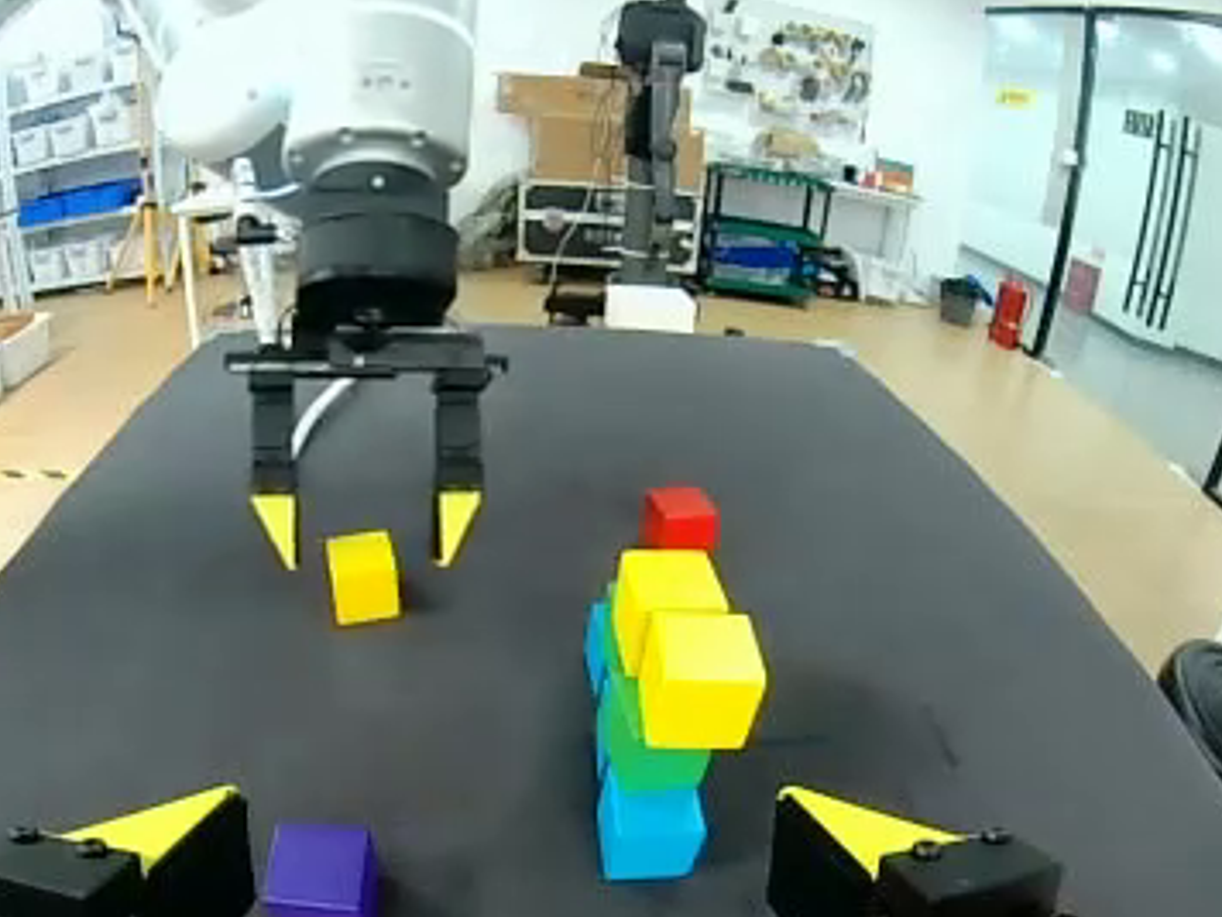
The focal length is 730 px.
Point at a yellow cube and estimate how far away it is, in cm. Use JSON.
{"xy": [701, 688], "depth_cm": 19.2}
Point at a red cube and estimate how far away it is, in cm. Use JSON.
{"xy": [677, 516], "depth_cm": 37.7}
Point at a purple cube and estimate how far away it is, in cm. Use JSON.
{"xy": [320, 880], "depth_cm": 19.3}
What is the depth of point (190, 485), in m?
0.432
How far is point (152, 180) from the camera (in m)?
3.496
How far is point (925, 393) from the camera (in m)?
2.821
